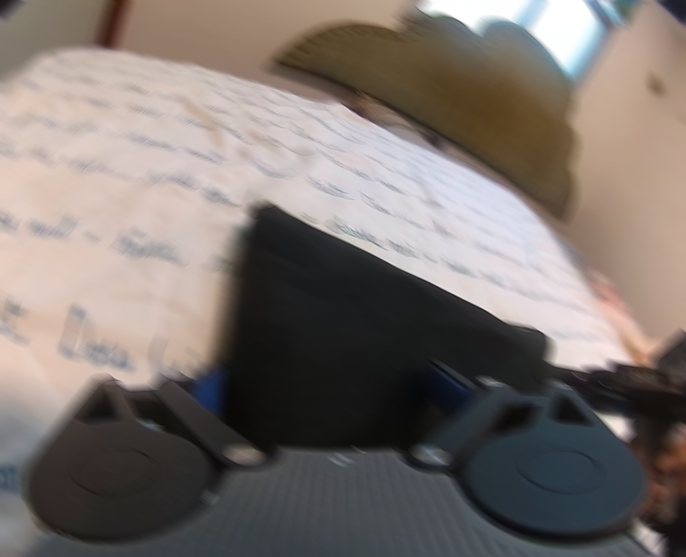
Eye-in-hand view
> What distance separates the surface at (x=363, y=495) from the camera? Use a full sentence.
The camera is separated from the surface at (x=363, y=495) by 50 mm.
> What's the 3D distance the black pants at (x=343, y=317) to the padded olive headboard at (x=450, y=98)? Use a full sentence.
Going straight from the black pants at (x=343, y=317) to the padded olive headboard at (x=450, y=98) covers 1492 mm.
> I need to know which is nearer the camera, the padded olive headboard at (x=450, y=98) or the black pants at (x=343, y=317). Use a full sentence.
Comparing the padded olive headboard at (x=450, y=98) with the black pants at (x=343, y=317), the nearer to the camera is the black pants.
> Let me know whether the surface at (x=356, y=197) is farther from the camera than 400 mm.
No.
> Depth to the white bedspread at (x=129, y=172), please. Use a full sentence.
By my estimate, the white bedspread at (x=129, y=172) is 171 mm from the camera.
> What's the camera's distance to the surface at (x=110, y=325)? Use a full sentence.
Seen from the camera, the surface at (x=110, y=325) lies at a depth of 111 mm.
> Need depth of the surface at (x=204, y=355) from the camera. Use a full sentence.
Seen from the camera, the surface at (x=204, y=355) lies at a depth of 129 mm.
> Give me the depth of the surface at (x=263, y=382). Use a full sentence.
The estimated depth of the surface at (x=263, y=382) from the camera is 130 mm.
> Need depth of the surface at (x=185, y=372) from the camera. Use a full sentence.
The camera is separated from the surface at (x=185, y=372) by 119 mm.
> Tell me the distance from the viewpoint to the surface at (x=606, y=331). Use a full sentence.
The distance from the camera to the surface at (x=606, y=331) is 439 mm.
